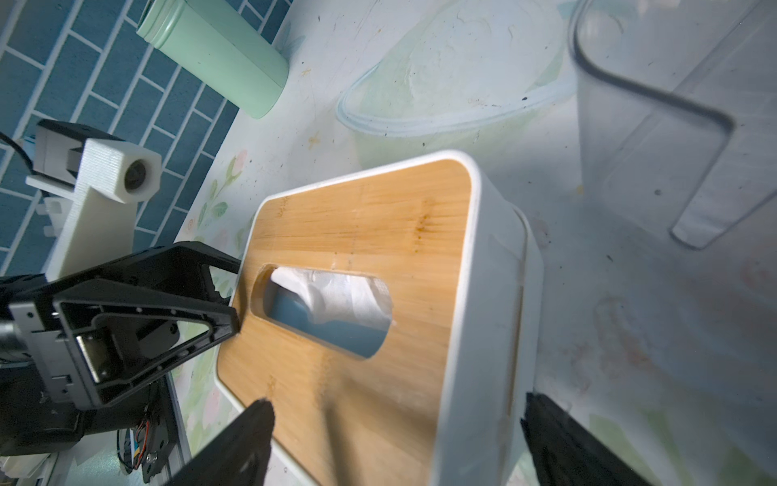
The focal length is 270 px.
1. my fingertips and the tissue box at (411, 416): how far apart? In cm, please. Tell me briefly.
The distance from the fingertips to the tissue box at (411, 416) is 1.0 centimetres.
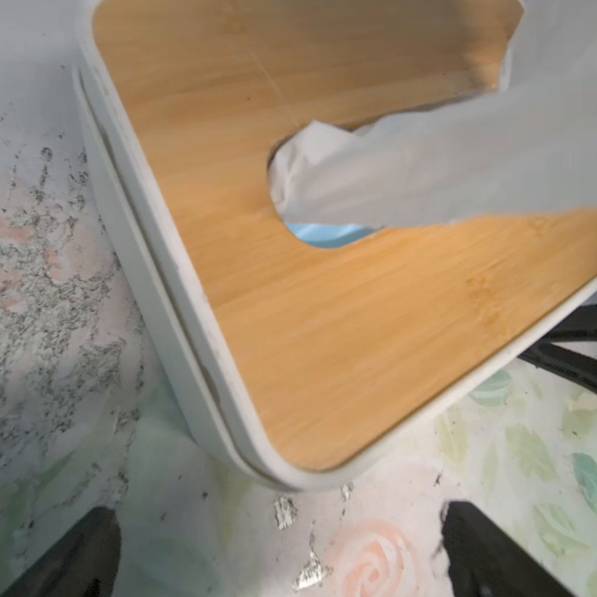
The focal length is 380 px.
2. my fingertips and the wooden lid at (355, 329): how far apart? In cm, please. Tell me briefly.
The distance from the fingertips to the wooden lid at (355, 329) is 4.6 centimetres.
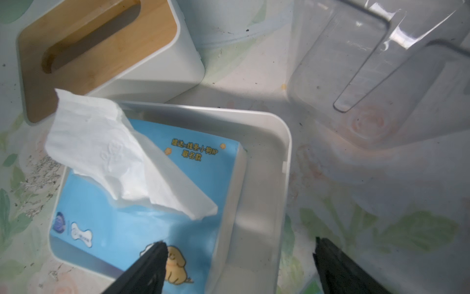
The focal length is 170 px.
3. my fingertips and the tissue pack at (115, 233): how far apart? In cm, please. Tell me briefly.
The distance from the fingertips to the tissue pack at (115, 233) is 8.9 centimetres.
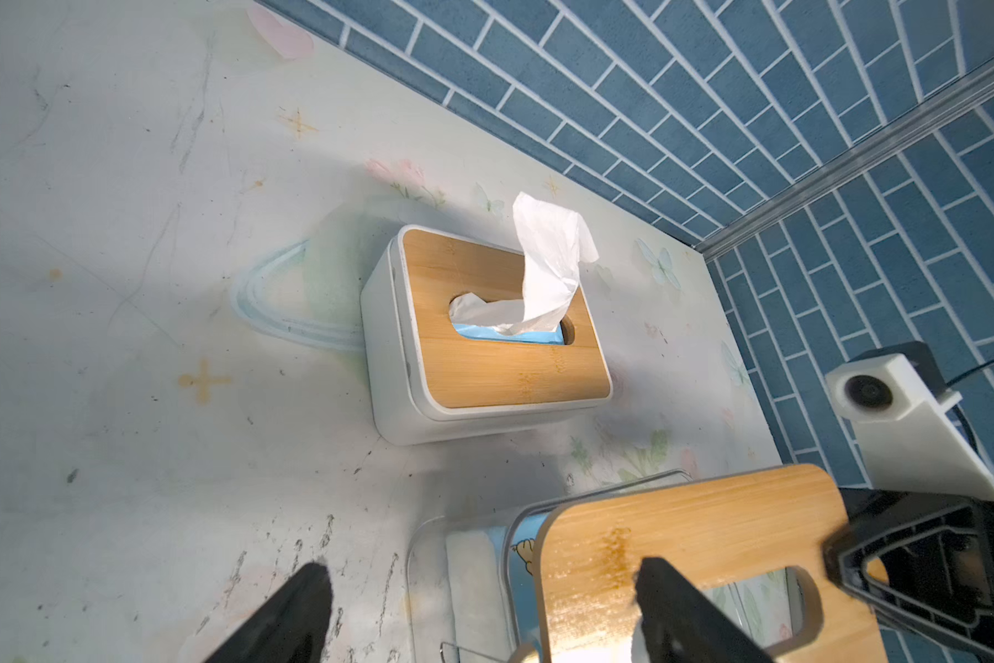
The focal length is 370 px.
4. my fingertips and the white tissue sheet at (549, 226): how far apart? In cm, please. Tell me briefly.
The distance from the fingertips to the white tissue sheet at (549, 226) is 16.0 centimetres.
